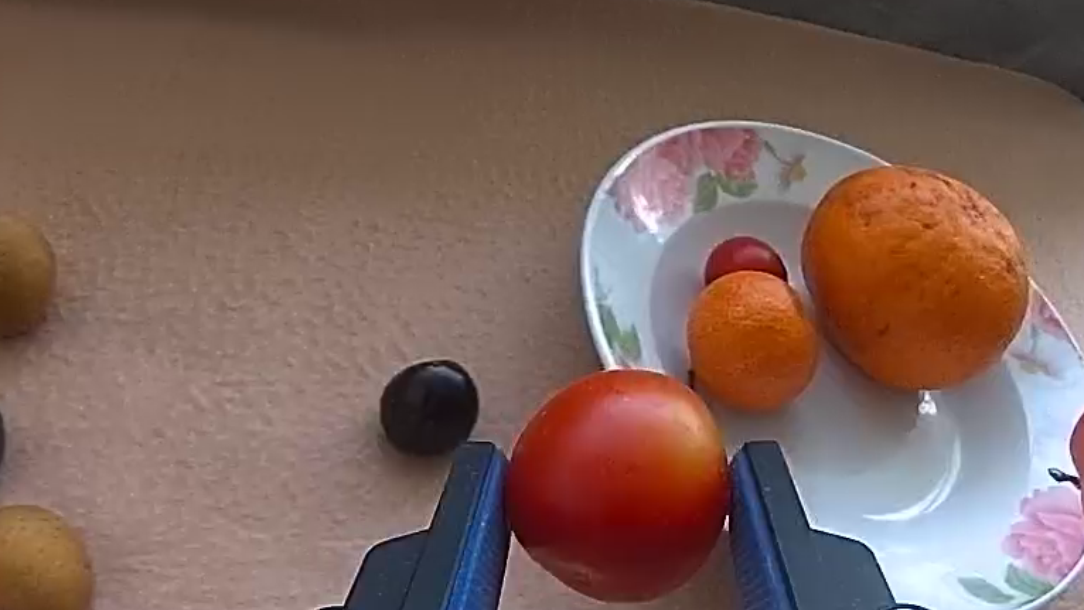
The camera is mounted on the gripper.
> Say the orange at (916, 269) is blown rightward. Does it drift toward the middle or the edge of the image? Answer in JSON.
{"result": "the edge"}
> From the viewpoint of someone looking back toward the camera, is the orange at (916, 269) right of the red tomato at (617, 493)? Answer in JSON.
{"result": "no"}
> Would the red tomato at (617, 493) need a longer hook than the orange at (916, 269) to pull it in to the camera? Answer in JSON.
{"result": "no"}
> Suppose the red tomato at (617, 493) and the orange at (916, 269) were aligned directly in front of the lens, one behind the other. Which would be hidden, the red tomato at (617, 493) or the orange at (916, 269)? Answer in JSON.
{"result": "the orange"}
